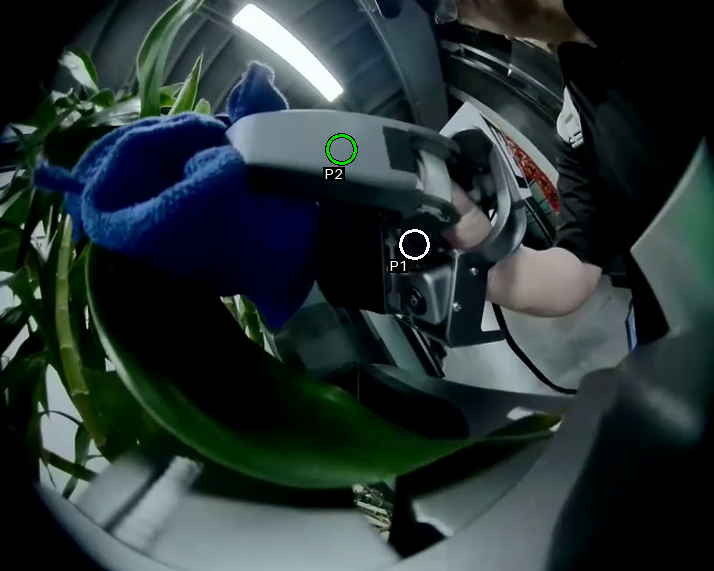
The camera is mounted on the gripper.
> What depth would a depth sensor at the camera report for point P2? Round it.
approx. 0.06 m
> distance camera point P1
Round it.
approx. 0.12 m
